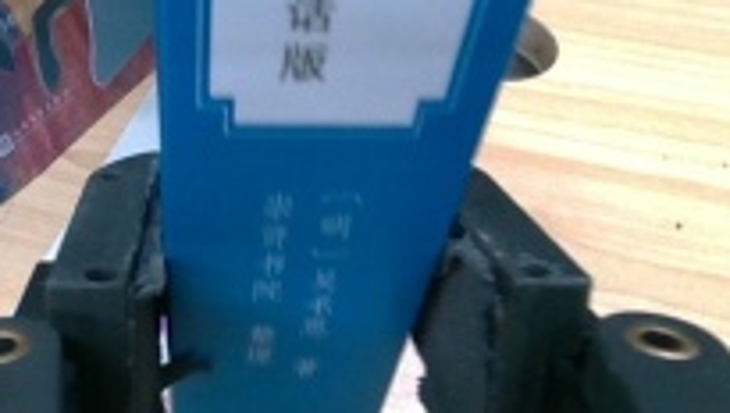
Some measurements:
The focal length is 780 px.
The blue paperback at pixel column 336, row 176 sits 71 millimetres from the camera.
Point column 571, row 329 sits 78 millimetres from the camera.
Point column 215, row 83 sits 62 millimetres from the camera.
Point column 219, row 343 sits 84 millimetres from the camera.
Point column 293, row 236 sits 75 millimetres from the camera.
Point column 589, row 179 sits 248 millimetres from the camera.
